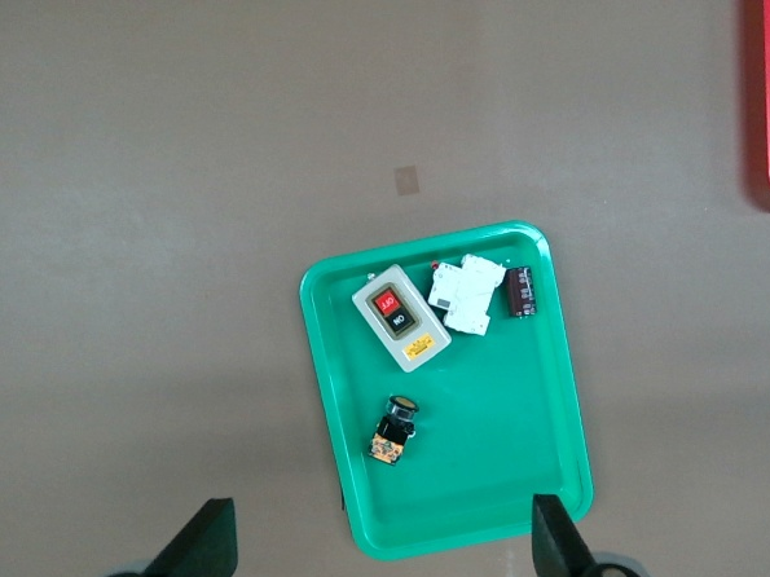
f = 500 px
<question>Is the switch box near (400,324) less than 8 inches away from the gripper tips or not?</question>
<answer>no</answer>
<question>Suppose you drive the end effector forward by 30 inches. Would you still come up short of the small knob near (395,431)?</question>
<answer>no</answer>
